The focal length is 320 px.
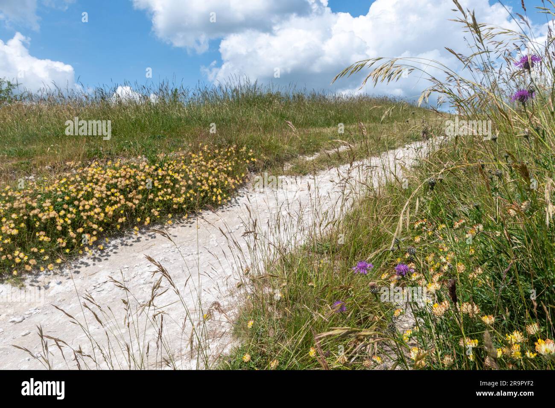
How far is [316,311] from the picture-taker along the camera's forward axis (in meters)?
2.37

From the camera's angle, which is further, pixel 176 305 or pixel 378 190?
pixel 378 190

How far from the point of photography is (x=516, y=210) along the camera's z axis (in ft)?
4.61

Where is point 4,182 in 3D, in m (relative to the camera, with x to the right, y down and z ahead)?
(-4.77, -0.38, 5.55)

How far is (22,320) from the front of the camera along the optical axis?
145 inches

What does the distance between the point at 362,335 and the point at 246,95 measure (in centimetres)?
1171

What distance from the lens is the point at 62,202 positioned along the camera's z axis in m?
5.04

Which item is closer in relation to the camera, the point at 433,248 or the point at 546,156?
the point at 546,156

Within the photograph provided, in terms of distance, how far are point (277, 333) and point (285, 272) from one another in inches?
25.0

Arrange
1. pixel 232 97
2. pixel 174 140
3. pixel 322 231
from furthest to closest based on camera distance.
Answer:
pixel 232 97
pixel 174 140
pixel 322 231

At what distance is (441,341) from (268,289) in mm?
1660

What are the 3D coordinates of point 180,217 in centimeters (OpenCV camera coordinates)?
(-178, 25, 584)

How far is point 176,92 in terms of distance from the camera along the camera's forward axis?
1059 cm

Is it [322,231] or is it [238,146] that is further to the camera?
[238,146]

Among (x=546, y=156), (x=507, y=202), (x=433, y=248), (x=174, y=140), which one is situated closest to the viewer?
(x=507, y=202)

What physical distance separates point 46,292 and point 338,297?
3833mm

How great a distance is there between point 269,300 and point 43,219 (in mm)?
3926

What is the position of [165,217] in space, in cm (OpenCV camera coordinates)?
(-202, 24, 573)

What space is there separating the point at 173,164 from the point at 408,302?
5.18 metres

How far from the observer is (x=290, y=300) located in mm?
2848

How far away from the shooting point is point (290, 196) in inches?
255

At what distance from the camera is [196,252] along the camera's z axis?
4785mm

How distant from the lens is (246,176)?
7.11m
